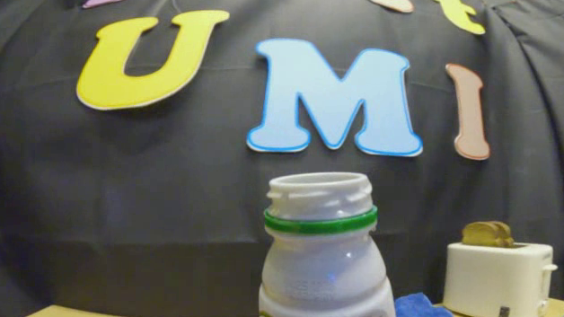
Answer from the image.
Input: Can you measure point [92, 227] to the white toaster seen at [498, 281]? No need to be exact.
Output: Roughly 81 centimeters in a straight line.
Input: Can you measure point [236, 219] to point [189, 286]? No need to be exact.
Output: Roughly 18 centimeters in a straight line.
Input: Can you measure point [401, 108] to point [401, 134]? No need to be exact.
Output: Roughly 8 centimeters in a straight line.
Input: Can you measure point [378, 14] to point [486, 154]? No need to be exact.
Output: Roughly 56 centimeters in a straight line.
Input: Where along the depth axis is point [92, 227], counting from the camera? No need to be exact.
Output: Looks like 49 centimeters.
